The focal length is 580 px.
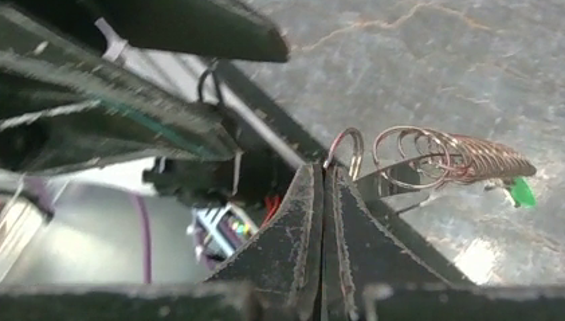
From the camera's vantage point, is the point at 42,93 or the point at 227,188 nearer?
the point at 42,93

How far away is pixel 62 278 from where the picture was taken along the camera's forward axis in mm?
772

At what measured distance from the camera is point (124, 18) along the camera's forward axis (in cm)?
18.7

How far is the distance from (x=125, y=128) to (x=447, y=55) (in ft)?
1.360

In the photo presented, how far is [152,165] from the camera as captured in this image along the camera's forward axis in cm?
50.0

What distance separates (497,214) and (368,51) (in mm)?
207

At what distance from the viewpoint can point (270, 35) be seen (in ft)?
0.536

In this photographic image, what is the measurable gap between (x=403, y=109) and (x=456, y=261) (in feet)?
0.484

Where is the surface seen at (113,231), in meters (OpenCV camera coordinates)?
(-0.204, 0.085, 0.736)

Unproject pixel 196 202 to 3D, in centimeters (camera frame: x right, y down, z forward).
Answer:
(-7.2, 3.4, 50.8)

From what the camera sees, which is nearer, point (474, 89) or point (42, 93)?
point (42, 93)

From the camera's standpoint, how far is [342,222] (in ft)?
0.345

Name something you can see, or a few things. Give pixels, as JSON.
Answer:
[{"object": "green key", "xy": [522, 191]}]

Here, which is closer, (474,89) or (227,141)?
(227,141)

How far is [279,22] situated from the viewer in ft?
2.130

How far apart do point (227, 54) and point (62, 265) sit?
0.675m

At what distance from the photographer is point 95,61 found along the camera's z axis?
0.486 feet

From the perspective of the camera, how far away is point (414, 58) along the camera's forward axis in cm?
54.2
